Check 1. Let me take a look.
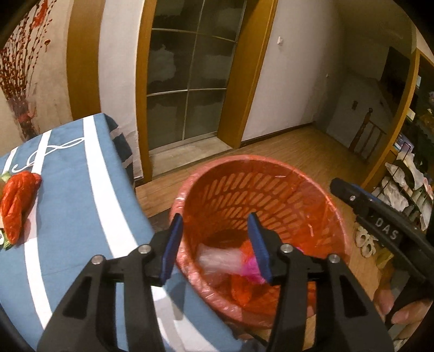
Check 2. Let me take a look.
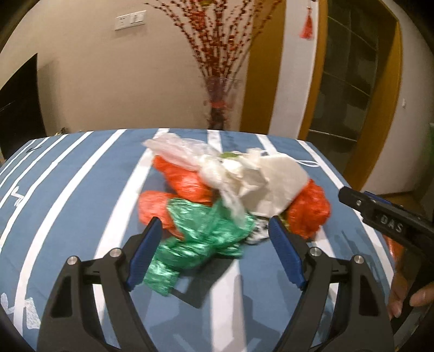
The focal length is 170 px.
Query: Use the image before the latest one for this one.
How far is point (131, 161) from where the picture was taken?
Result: It's 55.4cm away.
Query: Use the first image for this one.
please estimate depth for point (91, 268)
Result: About 5.3cm.
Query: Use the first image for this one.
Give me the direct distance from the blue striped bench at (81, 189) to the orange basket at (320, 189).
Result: Roughly 38.6cm in a straight line.
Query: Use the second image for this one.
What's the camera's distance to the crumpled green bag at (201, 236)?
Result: Depth: 15.1cm.
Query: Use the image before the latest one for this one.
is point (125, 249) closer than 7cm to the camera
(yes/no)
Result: No
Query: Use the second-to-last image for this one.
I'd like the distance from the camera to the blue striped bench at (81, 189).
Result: About 16.9cm.
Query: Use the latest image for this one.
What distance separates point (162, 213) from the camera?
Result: About 16.7cm.
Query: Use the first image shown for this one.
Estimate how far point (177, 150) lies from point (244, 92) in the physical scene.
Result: Straight line: 81.2cm.
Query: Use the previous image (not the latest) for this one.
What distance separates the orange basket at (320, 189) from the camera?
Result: Around 26.6cm.
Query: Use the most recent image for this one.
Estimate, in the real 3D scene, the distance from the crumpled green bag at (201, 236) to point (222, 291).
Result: ~6.0cm
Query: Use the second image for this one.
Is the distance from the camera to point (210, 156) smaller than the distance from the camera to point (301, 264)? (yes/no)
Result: No
